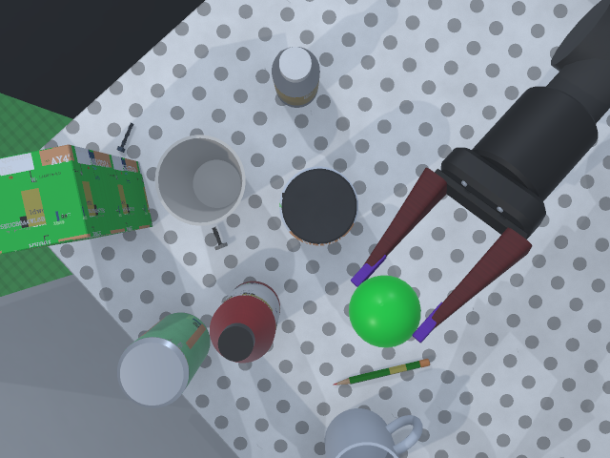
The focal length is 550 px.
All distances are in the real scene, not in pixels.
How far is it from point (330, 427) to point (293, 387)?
0.06 metres

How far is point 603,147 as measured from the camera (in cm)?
61.4

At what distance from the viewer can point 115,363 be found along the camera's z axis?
1243 millimetres

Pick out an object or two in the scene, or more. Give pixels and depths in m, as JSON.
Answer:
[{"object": "box", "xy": [69, 197], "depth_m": 0.431}, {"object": "jar", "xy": [318, 206], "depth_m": 0.501}, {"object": "ball", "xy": [384, 311], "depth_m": 0.410}, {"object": "cup", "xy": [200, 179], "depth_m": 0.612}]

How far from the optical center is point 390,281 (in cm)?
42.5

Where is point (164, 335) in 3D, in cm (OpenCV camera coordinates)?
(-13.1, 9.9, 51.6)

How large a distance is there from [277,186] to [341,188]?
133 mm

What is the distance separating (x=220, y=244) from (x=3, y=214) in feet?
0.74

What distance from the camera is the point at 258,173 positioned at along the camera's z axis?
61.5cm

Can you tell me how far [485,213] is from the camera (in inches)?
17.16

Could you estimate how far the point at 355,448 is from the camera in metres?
0.63

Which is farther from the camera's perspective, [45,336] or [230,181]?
[45,336]

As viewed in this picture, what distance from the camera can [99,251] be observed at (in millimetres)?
620

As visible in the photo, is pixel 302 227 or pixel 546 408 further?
pixel 546 408

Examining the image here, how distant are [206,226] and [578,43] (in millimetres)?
400

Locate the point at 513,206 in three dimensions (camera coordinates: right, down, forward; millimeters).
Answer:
(156, -17, 415)

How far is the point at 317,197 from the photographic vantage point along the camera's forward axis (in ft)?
1.64

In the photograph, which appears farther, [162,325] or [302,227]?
[162,325]
